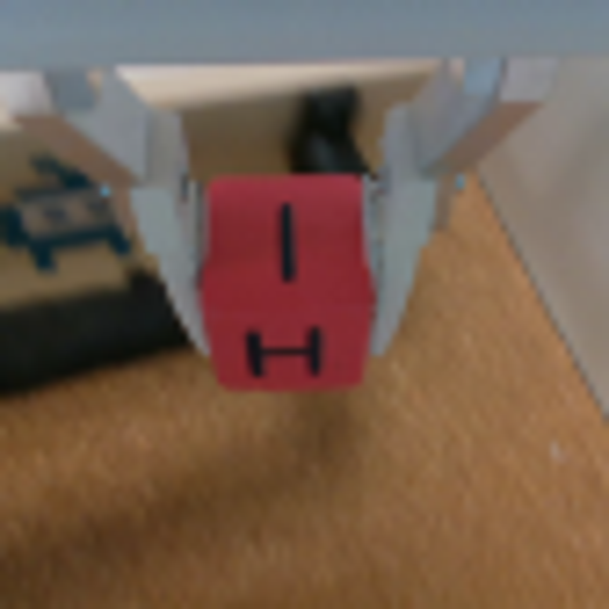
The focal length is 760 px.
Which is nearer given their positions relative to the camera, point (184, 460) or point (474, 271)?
point (184, 460)

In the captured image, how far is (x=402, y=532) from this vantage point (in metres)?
0.26

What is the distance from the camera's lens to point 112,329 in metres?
0.27

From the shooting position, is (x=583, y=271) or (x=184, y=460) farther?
(x=583, y=271)

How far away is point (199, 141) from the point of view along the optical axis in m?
0.30

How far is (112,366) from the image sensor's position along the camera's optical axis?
271mm

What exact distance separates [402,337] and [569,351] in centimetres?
7.0

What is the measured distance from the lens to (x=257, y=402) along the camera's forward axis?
27.5 cm

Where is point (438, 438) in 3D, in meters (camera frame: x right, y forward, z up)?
(0.046, 0.278, -0.048)

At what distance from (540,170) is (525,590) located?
0.17m

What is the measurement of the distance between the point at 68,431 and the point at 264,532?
0.07 m

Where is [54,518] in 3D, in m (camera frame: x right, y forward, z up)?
(-0.083, 0.247, -0.069)

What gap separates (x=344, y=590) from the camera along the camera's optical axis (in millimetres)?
248

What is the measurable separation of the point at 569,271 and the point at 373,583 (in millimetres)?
153

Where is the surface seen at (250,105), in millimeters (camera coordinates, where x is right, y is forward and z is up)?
(-24, 296, 78)

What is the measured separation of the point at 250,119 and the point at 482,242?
0.11 meters

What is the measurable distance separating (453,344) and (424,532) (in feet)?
0.24

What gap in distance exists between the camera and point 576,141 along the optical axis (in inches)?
11.96

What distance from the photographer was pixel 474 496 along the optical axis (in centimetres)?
26.9

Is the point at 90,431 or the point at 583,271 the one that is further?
the point at 583,271

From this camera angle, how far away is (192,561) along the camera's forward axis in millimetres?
247
